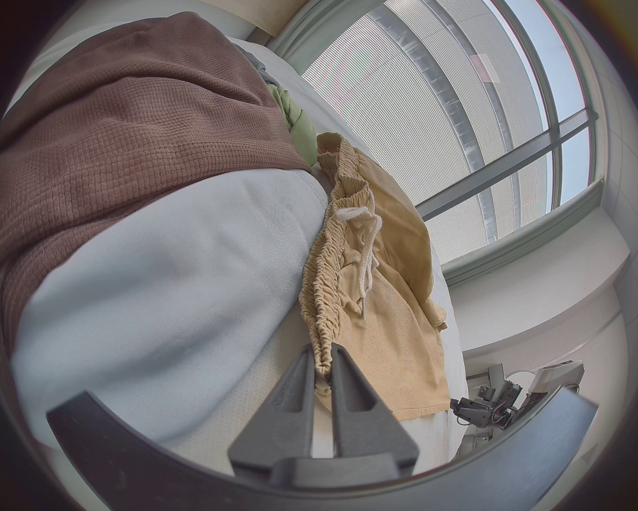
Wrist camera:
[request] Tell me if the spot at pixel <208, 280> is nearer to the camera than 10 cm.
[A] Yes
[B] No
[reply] A
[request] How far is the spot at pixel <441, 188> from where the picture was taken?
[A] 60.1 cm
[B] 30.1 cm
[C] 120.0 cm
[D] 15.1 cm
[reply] C
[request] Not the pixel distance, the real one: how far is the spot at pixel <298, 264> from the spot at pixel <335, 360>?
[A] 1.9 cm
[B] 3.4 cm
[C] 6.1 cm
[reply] C
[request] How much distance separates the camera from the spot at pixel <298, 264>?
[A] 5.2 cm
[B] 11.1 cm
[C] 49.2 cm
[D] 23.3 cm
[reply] B
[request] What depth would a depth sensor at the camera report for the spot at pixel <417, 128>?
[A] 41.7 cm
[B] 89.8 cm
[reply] B
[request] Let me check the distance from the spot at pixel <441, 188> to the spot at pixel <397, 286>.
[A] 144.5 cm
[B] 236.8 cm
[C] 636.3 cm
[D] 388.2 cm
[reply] A
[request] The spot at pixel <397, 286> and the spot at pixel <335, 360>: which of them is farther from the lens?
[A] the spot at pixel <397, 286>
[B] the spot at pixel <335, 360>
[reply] A
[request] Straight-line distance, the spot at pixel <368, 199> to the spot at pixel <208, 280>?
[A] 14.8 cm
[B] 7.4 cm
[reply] A
